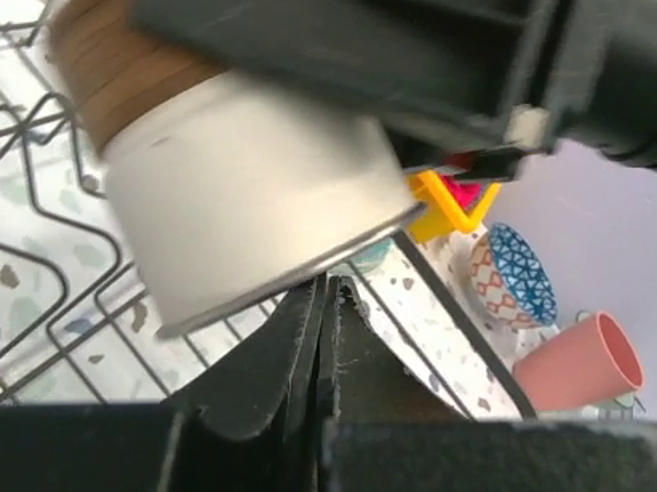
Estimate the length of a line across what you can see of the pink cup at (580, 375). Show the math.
True span ≈ 7.0 cm
Edge pixels: (560, 335), (594, 403)
Apparent span = √((594 − 560)² + (403 − 335)²) = 76 px
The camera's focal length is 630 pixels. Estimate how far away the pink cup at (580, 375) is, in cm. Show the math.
Distance = focal length × true span ÷ apparent span = 630 × 7.0 ÷ 76 = 58.0 cm
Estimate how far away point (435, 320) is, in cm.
58.1
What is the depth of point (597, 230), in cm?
79.8
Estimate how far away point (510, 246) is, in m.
0.687
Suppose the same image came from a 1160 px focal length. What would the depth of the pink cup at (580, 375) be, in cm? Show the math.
Distance = focal length × true span ÷ apparent span = 1160 × 7.0 ÷ 76 = 106.8 cm
